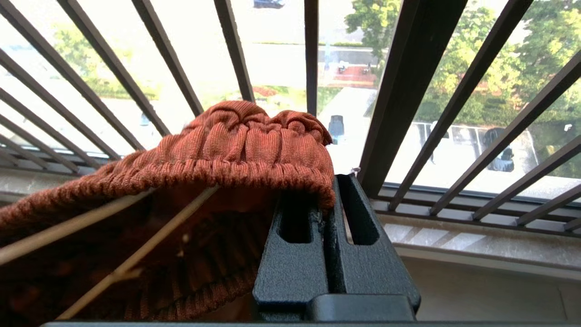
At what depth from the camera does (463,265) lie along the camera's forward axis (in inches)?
46.24

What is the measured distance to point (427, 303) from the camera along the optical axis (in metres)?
1.115

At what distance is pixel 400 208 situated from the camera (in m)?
0.958

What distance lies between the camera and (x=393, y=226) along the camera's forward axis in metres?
0.994

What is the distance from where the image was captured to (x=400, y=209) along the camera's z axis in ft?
3.142

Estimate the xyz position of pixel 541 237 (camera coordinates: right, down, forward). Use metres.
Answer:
(0.798, 0.239, 0.935)

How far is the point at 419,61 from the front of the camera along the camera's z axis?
47.1 centimetres

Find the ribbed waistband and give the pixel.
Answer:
[236,149]

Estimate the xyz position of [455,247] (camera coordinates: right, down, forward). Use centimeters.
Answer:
(52.4, 27.0, 94.0)

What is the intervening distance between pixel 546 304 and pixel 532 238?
1.206 ft

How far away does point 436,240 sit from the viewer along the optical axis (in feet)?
3.143

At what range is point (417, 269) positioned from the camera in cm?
118.1

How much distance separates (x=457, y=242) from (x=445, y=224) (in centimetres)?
6.5
